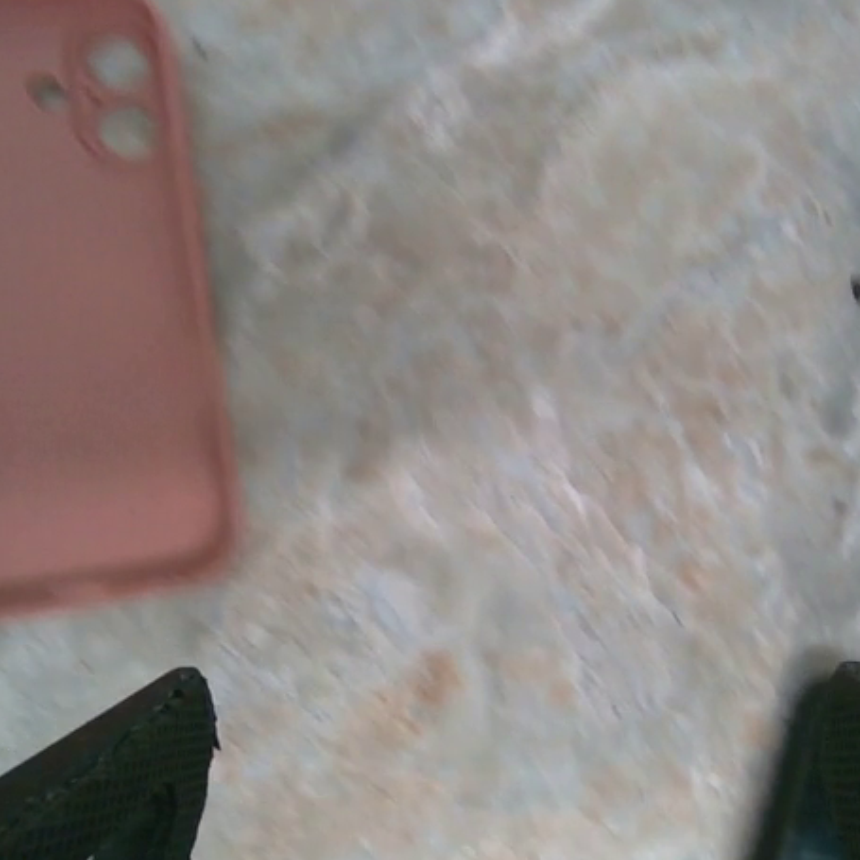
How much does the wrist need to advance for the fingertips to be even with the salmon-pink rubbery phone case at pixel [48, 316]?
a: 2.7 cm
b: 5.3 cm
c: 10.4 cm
c
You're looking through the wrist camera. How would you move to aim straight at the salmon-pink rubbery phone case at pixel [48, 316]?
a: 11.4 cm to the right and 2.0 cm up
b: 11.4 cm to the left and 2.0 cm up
b
